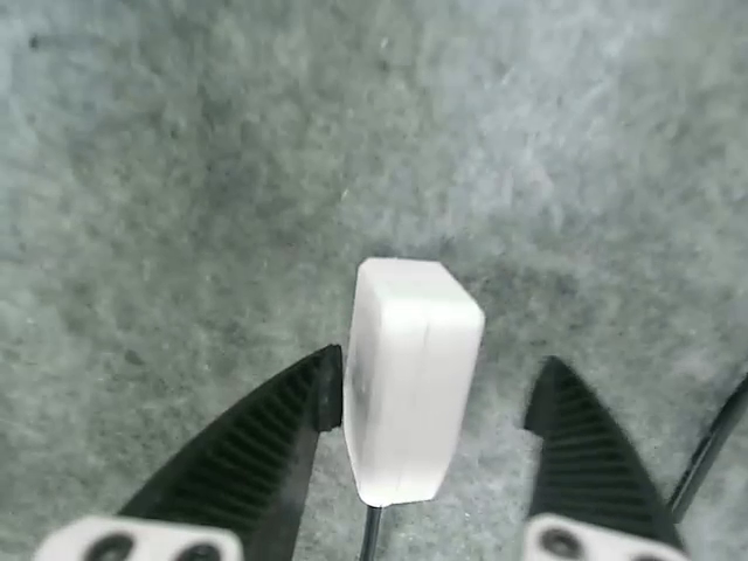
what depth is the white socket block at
That's 4.3 inches.
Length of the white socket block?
It's 2.3 inches long.
